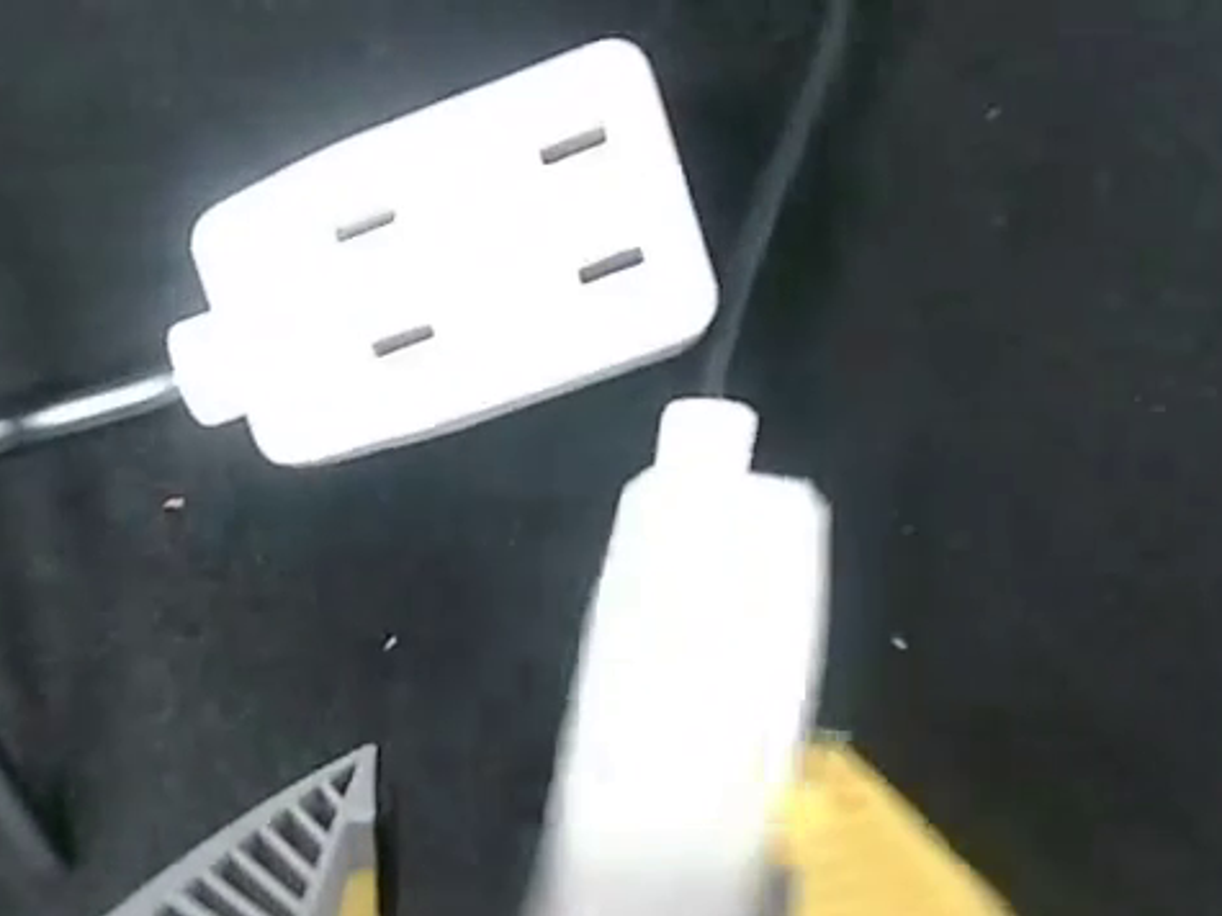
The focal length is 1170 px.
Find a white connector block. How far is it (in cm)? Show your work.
Pixel: (490, 250)
Endpoints: (173, 358), (686, 180)
Size in the image = √((686 - 173)² + (358 - 180)²) = 543 px
Physical size ≈ 5.7 cm
Distance from the camera = focal length × physical size / size in the image = 1170 × 5.7 / 543 = 12.3 cm
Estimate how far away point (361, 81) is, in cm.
13.6
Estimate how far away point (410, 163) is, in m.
0.12
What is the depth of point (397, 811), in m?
0.14
